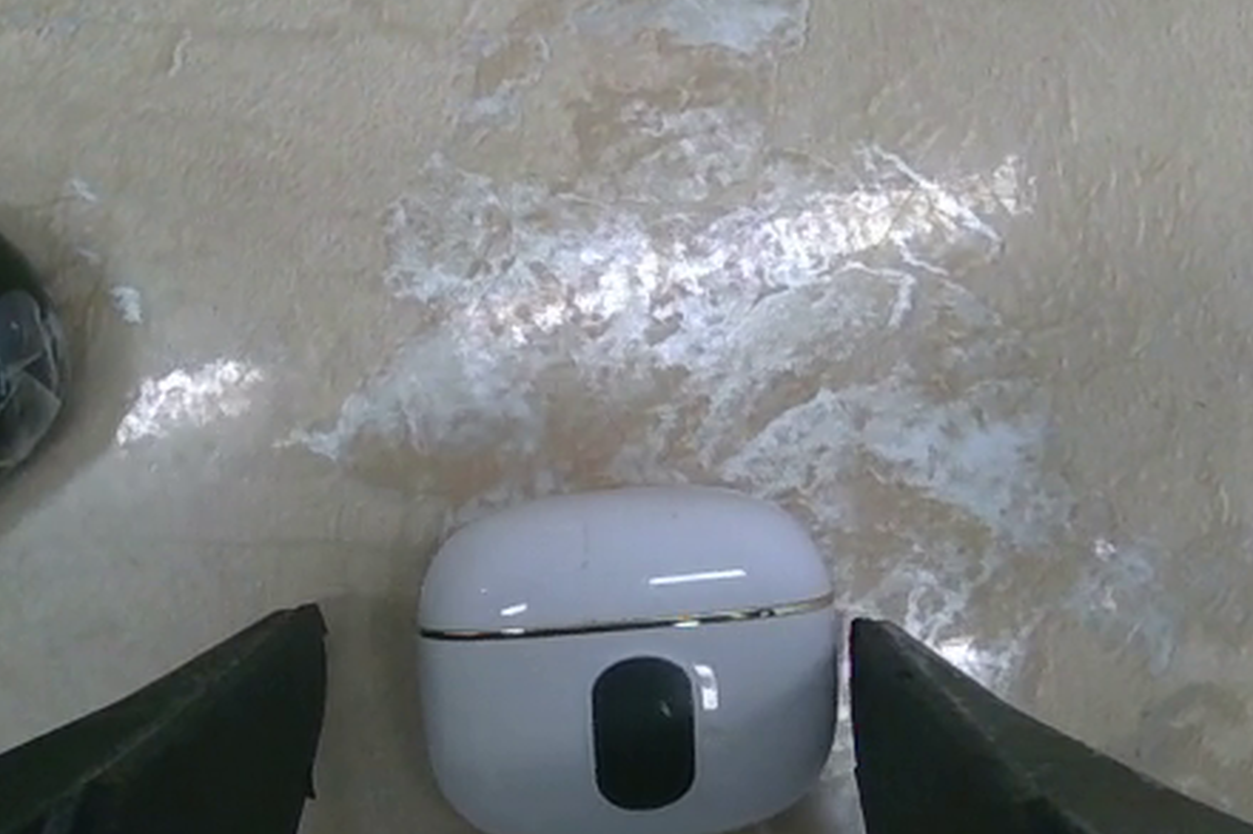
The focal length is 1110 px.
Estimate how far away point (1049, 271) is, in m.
0.162
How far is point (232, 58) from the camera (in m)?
0.149
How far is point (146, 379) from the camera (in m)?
0.149
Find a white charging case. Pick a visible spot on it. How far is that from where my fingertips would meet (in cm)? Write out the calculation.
Where the fingertips would meet: pixel (583, 642), depth ~ 14.8 cm
White charging case: pixel (630, 647), depth ~ 13.1 cm
Ahead = object depth - fingertip depth = 13.1 - 14.8 = -1.7 cm
Right of the fingertips ~ 0.7 cm
Down from the fingertips ~ -0.2 cm
Straight-line distance = sqrt(ahead**2 + right**2 + down**2) = sqrt((-1.7)**2 + 0.7**2 + (-0.2)**2) = 1.8 cm
